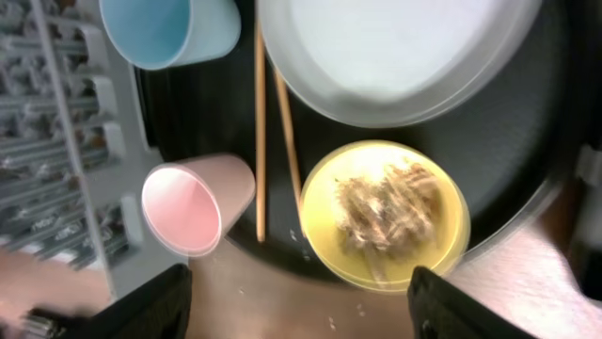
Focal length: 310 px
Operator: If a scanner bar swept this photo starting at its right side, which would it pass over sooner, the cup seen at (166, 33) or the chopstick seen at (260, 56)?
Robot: The chopstick.
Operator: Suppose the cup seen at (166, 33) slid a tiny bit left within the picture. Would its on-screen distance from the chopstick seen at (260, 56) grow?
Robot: Yes.
